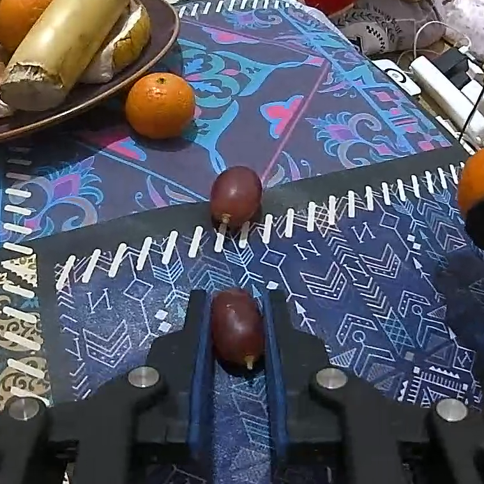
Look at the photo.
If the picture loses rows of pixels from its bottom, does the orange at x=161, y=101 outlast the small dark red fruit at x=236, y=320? yes
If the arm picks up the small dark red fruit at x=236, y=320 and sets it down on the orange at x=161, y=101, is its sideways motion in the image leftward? yes
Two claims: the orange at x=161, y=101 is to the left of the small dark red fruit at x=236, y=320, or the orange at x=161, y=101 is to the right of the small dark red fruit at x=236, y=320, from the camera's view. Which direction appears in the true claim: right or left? left
